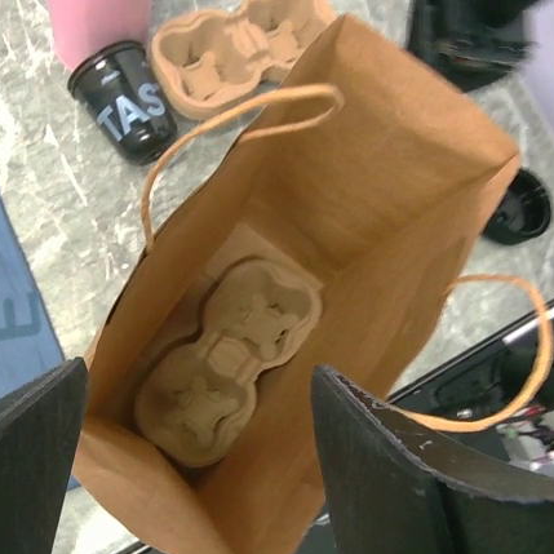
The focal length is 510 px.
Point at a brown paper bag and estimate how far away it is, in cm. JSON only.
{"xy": [372, 200], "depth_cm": 37.8}
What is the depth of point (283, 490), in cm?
27.4
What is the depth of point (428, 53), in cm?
40.2
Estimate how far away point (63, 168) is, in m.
0.536
